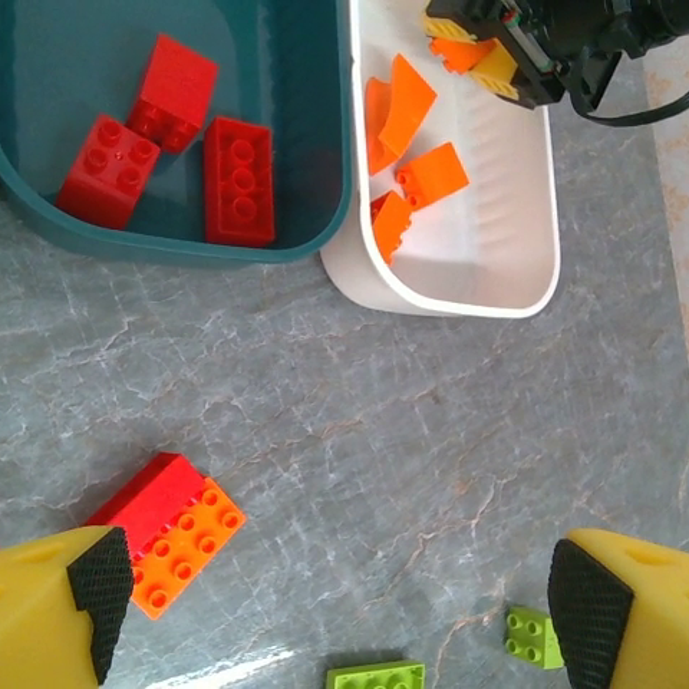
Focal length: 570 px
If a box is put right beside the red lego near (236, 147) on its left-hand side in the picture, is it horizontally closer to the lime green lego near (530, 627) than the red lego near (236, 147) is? no
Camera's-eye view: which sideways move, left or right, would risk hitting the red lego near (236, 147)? left
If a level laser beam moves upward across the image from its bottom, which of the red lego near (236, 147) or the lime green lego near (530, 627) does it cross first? the lime green lego
